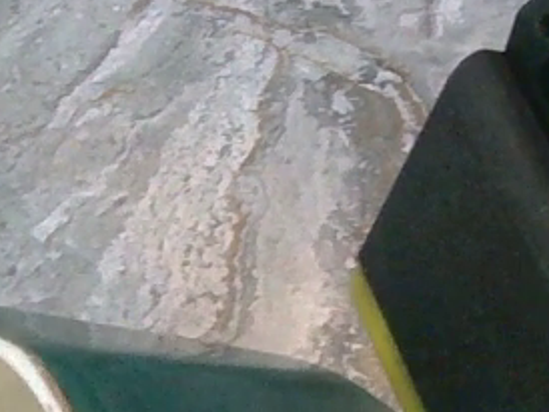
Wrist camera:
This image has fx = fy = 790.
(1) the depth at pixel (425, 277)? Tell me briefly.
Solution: 10.7 cm, roughly.
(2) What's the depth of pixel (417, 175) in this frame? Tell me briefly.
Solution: The depth is 10.6 cm.
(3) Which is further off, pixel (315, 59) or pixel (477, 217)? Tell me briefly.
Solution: Pixel (315, 59).
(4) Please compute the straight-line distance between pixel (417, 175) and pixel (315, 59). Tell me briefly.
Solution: Approximately 15.5 cm.
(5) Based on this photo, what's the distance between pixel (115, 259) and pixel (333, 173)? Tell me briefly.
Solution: Straight line: 6.7 cm.
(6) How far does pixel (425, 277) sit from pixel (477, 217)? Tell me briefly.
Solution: The distance is about 1.3 cm.
